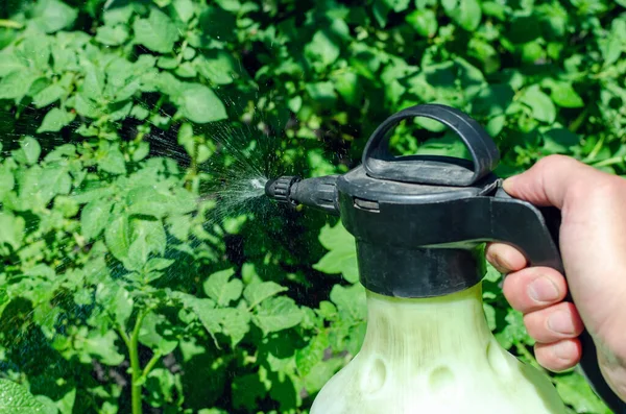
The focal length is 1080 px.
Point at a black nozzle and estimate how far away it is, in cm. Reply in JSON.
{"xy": [305, 192], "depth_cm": 68.4}
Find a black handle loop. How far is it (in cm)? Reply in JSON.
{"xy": [432, 163], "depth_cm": 63.3}
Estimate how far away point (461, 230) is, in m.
0.61
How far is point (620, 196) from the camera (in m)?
0.62
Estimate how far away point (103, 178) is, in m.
0.95
